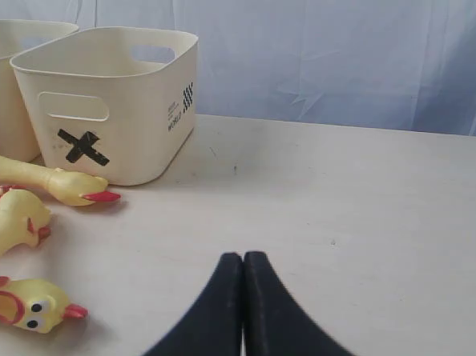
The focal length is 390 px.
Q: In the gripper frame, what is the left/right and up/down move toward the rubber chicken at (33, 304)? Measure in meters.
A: It's 0.150 m left and 0.113 m down in the gripper's frame.
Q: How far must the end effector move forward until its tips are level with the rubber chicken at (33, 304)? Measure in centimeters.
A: 13.6 cm in the pointing direction.
